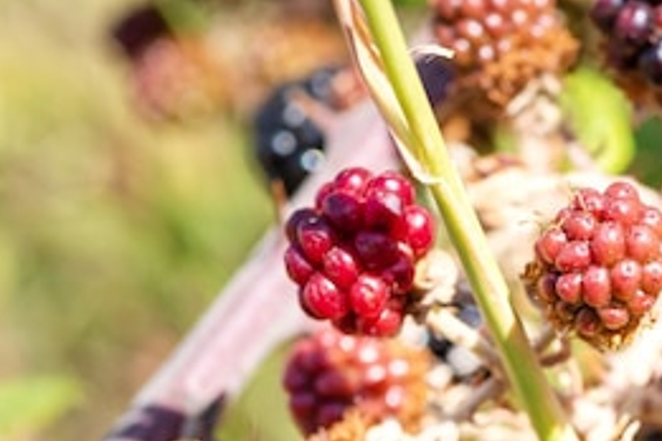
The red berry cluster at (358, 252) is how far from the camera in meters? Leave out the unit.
0.212
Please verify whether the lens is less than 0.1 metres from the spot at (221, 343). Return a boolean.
false
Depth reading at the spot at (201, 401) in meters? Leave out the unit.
0.243
